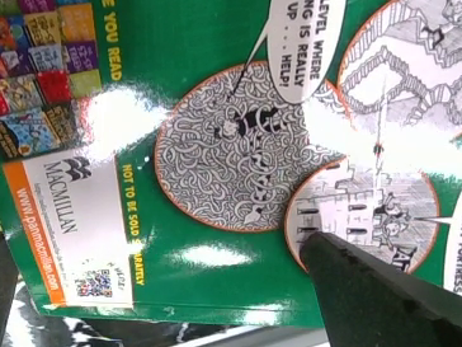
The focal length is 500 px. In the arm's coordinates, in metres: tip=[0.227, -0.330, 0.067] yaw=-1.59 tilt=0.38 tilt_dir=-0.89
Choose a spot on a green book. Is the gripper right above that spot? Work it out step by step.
Green book: pixel (338, 52)
Where the gripper would land: (168, 241)
Gap right in the picture ≈ 0.039 m
Gap up in the picture ≈ 0.059 m
Picture right, in the arm's axes = (cos(yaw), sin(yaw)) = (cos(-1.59), sin(-1.59)) = (-0.019, -1.000)
Picture up, in the arm's axes = (-sin(yaw), cos(yaw)) = (1.000, -0.019)
Move = gap right * picture right + gap up * picture up = 0.039 * (-0.019, -1.000) + 0.059 * (1.000, -0.019) = (0.058, -0.040) m
New position = tip + move = (0.227, -0.330) + (0.058, -0.040) = (0.285, -0.370) m
Distance to move = sqrt(0.058^2 + (-0.040)^2) = 0.070 m
Lined up (within 0.02 m)? 0.070 >= 0.02, so no
